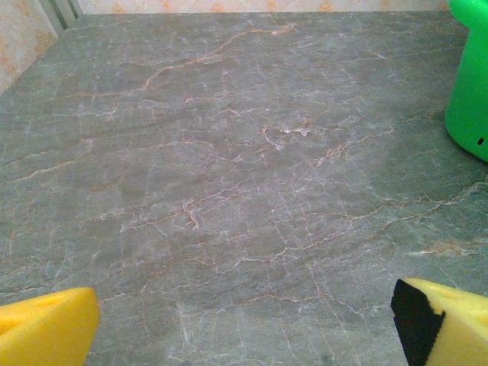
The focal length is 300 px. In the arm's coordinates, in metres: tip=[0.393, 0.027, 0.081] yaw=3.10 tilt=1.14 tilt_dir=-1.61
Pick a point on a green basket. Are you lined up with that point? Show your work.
Green basket: at (469, 91)
Spot straight below the gripper: (249, 343)
Gap right in the image ≈ 0.140 m
Gap up in the image ≈ 0.129 m
Image right, in the arm's axes = (cos(yaw), sin(yaw)) = (cos(3.10), sin(3.10)) = (-0.999, 0.042)
Image up, in the arm's axes = (-sin(yaw), cos(yaw)) = (-0.042, -0.999)
Move = gap right · image right + gap up · image up = 0.140 · (-0.999, 0.042) + 0.129 · (-0.042, -0.999) = (-0.145, -0.123) m
New position = tip + move = (0.393, 0.027) + (-0.145, -0.123) = (0.248, -0.096) m
Distance to move = √((-0.145)² + (-0.123)²) = 0.190 m
Lined up (within 0.02 m)? 0.190 ≥ 0.02, so no
